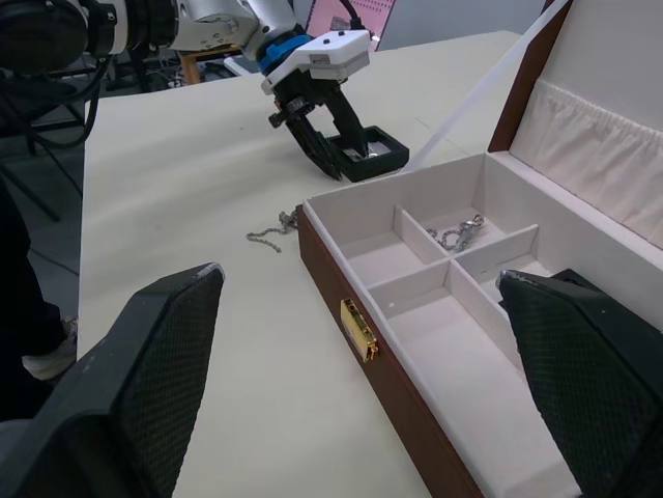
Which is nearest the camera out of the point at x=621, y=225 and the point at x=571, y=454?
the point at x=571, y=454
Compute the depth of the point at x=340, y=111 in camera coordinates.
around 39.7 cm
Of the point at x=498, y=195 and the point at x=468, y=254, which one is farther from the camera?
the point at x=498, y=195
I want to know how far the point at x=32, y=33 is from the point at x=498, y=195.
around 35.3 cm
